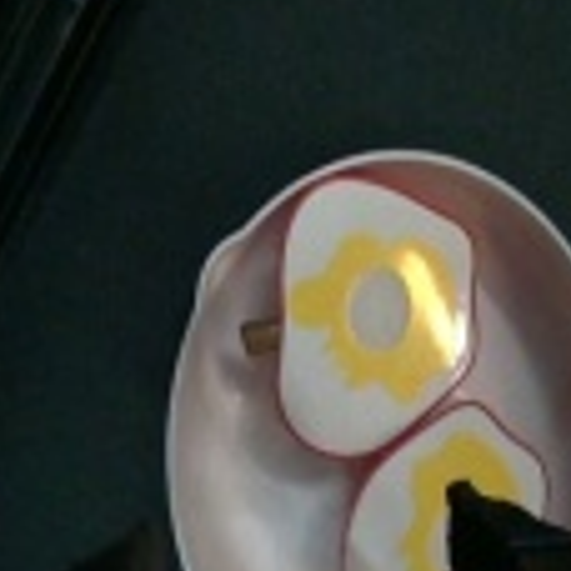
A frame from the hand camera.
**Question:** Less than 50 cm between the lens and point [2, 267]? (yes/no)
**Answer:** Yes

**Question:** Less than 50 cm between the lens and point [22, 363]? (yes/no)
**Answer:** Yes

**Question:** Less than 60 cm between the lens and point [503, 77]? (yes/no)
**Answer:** Yes

